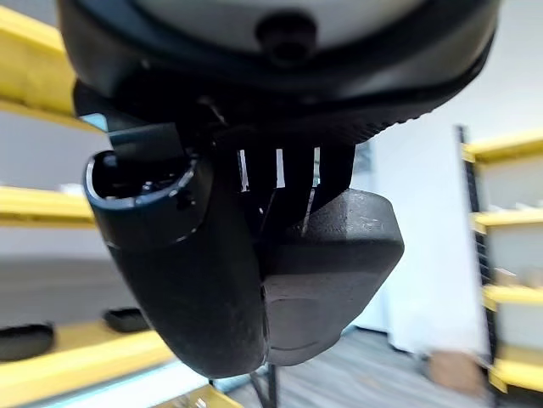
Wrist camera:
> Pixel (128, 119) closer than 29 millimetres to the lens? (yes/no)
no
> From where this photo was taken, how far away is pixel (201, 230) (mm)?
68 millimetres
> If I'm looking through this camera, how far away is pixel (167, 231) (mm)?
65 millimetres
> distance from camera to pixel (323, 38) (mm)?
45 millimetres
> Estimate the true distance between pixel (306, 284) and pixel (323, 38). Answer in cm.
8.8 centimetres
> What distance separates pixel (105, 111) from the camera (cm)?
6.2 centimetres
